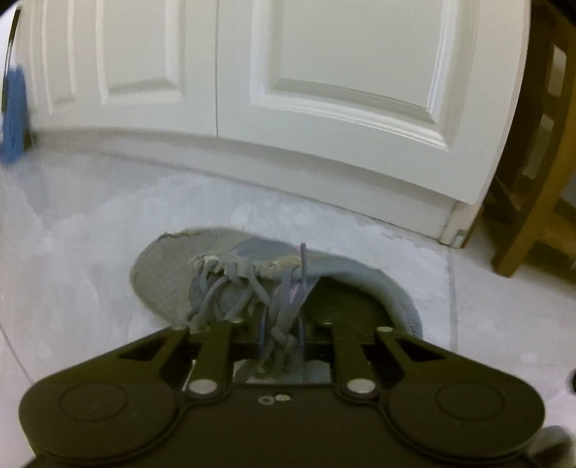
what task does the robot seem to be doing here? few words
Picking up a grey cushion-like item
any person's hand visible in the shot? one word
No
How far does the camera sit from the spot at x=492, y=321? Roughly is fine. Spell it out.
twenty-seven centimetres
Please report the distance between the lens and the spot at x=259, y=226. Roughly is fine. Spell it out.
thirty-seven centimetres
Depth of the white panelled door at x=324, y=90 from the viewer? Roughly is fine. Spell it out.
twenty-eight centimetres
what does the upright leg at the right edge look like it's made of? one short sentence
It looks like it's made of wood.
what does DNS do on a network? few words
Translates domain names to IP addresses
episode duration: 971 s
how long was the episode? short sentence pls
The episode lasted 971 s.
